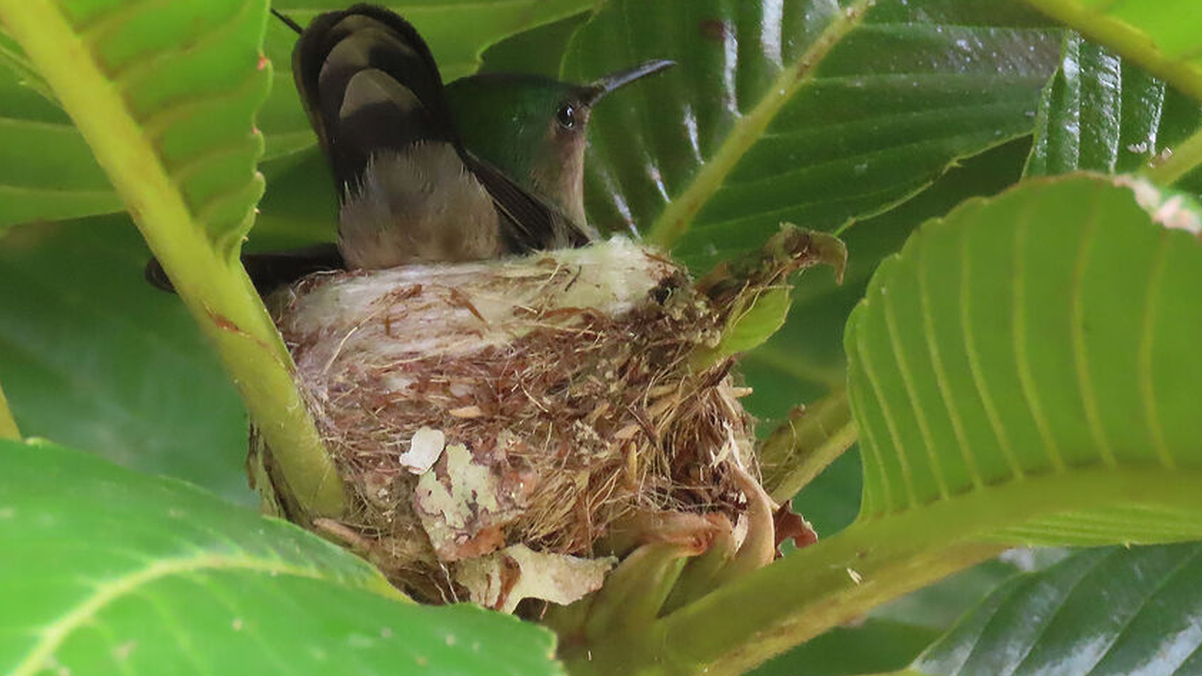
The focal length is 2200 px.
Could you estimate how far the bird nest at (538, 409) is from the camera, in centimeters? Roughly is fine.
Roughly 23 cm.
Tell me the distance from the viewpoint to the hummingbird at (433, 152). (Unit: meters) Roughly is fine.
0.28 m or so.
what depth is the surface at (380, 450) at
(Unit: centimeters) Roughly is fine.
The surface at (380, 450) sits about 23 cm away.
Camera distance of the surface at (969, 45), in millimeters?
262 mm or so.
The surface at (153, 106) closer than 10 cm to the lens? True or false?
False
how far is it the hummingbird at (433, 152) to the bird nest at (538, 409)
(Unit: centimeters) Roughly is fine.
5 cm
